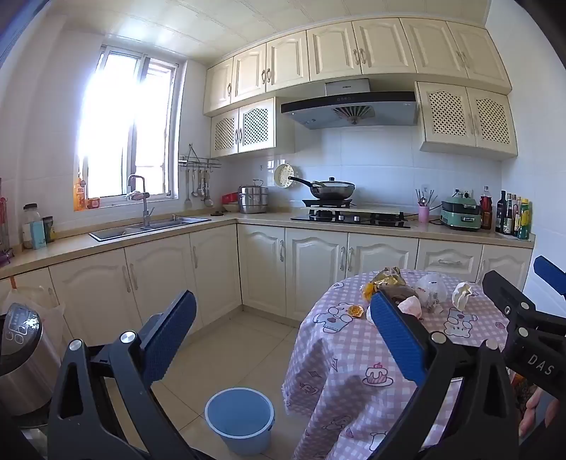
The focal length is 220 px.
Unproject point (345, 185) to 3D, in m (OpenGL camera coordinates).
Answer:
(0.427, 0.304, -1.429)

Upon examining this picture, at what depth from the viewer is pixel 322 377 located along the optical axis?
1.378 ft

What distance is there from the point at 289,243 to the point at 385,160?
0.986 m

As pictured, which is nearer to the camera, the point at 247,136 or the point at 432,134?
the point at 432,134

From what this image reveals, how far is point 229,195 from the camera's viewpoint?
205.4cm

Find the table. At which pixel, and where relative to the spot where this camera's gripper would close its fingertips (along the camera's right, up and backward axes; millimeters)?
(354, 357), offset (123, -184, -186)

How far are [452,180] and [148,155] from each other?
2.507 meters

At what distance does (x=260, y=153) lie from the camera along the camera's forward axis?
73.59 inches

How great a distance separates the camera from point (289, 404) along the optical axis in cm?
51.1

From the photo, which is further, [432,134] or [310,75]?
[310,75]

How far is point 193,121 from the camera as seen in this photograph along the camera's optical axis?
1.755m

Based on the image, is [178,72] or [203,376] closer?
[203,376]

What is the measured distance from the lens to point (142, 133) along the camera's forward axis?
1.478 m

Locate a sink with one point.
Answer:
[152, 227]

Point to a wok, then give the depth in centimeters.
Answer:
(333, 191), 143.0 centimeters

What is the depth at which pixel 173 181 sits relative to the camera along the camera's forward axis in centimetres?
174.1

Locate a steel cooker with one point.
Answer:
(21,354)

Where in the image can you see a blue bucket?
(241, 421)

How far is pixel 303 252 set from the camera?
4.454 ft

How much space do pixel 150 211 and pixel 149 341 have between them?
1.646 m

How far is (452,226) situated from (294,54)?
163.6cm

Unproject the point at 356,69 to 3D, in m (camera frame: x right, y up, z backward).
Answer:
(0.488, 1.062, -1.099)

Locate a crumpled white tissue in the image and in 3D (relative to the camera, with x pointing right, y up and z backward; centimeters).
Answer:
(463, 294), at (43.8, -15.5, -37.8)
